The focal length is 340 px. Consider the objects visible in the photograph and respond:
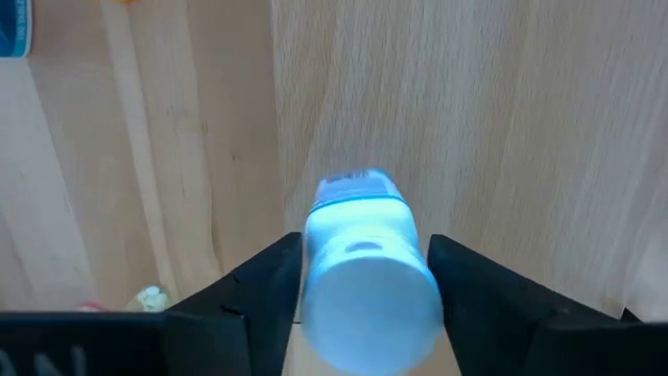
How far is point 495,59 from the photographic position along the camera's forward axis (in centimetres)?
14.9

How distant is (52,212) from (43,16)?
123 millimetres

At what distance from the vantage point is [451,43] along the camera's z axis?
14.7cm

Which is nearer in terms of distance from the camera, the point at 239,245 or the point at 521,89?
the point at 521,89

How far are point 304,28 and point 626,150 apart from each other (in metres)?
0.17

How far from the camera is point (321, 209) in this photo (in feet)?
0.37

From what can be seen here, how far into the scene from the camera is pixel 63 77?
195 millimetres

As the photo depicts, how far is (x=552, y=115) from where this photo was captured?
0.16m

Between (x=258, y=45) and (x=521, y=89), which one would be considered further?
(x=258, y=45)

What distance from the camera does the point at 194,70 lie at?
7.62 inches

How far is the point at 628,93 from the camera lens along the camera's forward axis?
154 millimetres

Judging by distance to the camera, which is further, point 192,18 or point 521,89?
point 192,18

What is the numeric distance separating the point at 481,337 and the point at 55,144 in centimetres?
25.6

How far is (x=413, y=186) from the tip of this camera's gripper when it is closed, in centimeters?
7.1

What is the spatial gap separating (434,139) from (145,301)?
225mm

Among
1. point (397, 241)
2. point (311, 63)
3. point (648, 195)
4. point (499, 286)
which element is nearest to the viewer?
point (499, 286)

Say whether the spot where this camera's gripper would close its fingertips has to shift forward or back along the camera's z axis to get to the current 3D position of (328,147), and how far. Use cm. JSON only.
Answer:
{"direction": "forward", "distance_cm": 5.4}

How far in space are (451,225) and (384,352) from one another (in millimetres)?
102

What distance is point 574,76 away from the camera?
0.15 meters

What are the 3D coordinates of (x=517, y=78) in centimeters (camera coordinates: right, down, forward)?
(8.2, -5.1, 15.2)

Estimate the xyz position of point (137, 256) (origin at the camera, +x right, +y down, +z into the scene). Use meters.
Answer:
(-0.142, 0.046, 0.239)

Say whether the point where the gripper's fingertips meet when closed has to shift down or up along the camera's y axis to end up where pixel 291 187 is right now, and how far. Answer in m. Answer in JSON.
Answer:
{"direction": "up", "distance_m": 0.021}

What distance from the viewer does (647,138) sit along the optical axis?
161 mm

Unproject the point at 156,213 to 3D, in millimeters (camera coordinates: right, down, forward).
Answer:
(-122, 15, 227)

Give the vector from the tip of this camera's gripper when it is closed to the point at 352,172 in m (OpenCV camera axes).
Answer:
(-0.003, -0.028, 0.053)

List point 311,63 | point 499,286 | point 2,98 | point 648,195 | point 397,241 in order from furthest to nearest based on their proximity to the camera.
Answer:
point 2,98 > point 648,195 > point 311,63 > point 397,241 > point 499,286

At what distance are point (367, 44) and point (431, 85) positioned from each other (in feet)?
0.11
